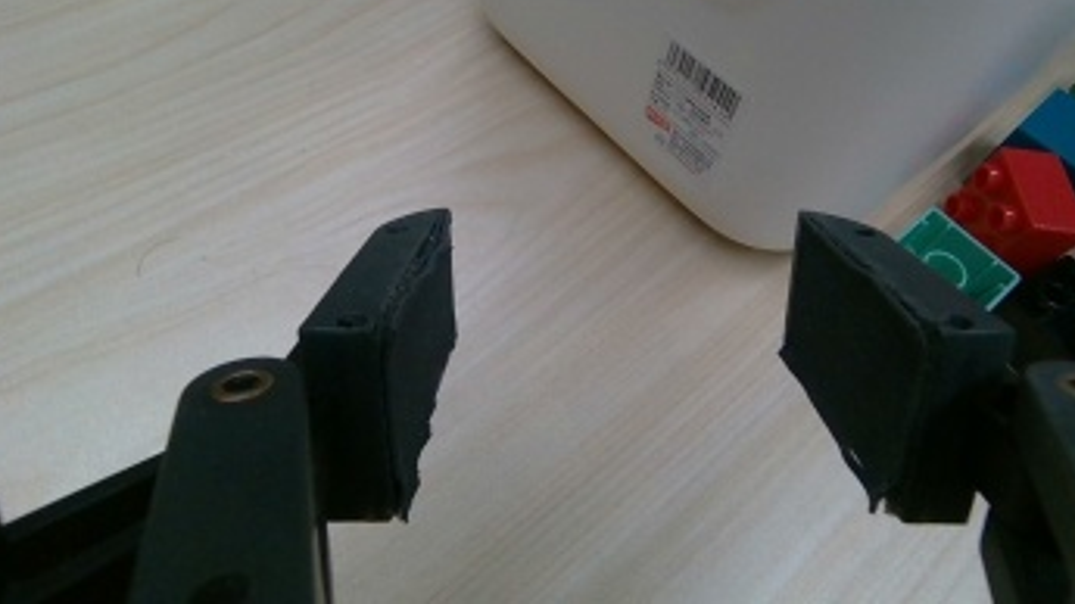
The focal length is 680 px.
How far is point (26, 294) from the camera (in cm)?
18.5
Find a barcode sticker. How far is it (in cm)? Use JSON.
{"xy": [693, 104], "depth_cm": 18.0}
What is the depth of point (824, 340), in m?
0.093
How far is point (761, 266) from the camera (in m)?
0.216
